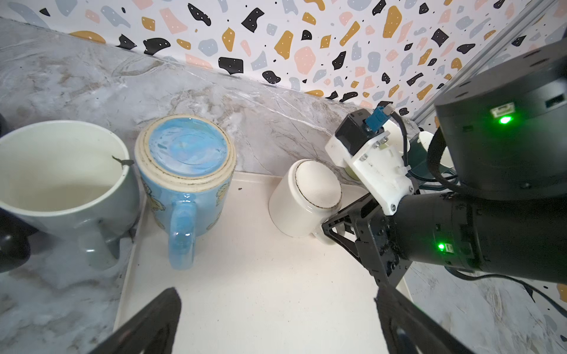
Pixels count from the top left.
4 inches: is the blue butterfly mug at (187, 172) farther than that from the camera?
(1) Yes
(2) No
1
9.9 inches: is point (483, 112) farther than that from the camera?
(1) Yes
(2) No
2
20 inches: is point (366, 114) farther than that from the camera?
(1) Yes
(2) No
2
9 inches: is point (467, 132) farther than that from the camera?
(1) Yes
(2) No
2
